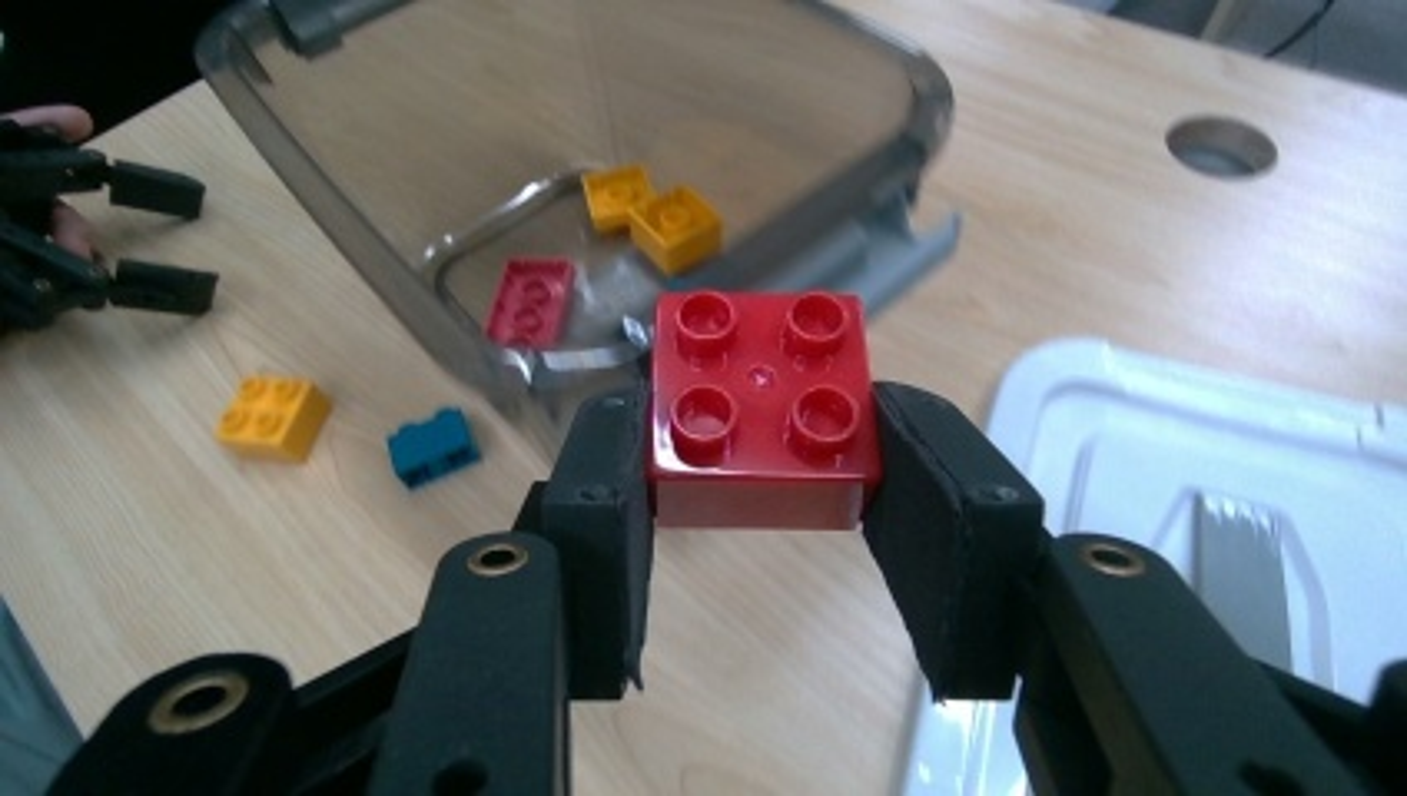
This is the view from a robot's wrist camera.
Point to the teal brick, then give the depth in inches. (x=433, y=446), 11.2 inches
Find the red four-stud brick. Give the pixel, then the depth in inches. (x=764, y=406), 3.6 inches
Point to an orange brick, then give the depth in inches. (x=273, y=412), 11.5 inches
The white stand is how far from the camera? No white stand in view, so I can't say.
